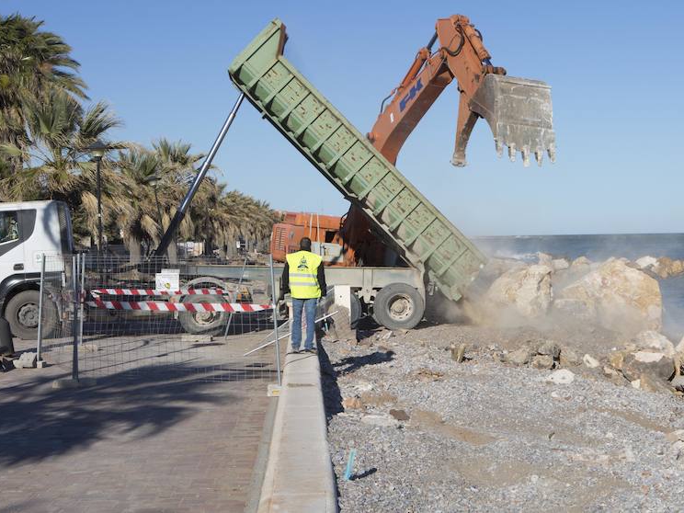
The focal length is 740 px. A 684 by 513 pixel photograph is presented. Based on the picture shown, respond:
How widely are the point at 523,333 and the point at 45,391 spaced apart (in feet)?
29.0

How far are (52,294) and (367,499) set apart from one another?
32.1 feet

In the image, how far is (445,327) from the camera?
1562 cm

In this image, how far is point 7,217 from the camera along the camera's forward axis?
13.9 m

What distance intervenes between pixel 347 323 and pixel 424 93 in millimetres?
5115

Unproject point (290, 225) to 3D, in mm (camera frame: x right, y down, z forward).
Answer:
(-1119, -676, 16229)

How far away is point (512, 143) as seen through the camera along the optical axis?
12.8 meters

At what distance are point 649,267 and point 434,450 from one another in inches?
2314

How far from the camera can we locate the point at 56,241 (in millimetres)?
14001

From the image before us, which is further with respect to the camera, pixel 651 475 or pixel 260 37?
pixel 260 37

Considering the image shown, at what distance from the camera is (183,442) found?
6.91 meters

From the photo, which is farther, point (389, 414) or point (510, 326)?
point (510, 326)

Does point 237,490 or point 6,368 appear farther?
point 6,368

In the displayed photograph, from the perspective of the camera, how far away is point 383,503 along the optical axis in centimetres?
520

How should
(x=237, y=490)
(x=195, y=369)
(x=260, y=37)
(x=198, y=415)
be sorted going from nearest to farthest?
1. (x=237, y=490)
2. (x=198, y=415)
3. (x=195, y=369)
4. (x=260, y=37)

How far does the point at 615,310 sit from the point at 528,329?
12.6 feet

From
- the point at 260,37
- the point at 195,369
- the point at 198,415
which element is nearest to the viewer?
the point at 198,415

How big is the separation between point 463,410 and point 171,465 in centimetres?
396

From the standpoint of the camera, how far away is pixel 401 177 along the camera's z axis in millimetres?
14701

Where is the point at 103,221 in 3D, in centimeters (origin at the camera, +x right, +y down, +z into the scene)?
(-806, -120, 2506)

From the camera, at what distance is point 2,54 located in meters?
23.5

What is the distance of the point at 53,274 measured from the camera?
542 inches

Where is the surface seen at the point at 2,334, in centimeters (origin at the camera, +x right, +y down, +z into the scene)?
(-498, 114, 1088)
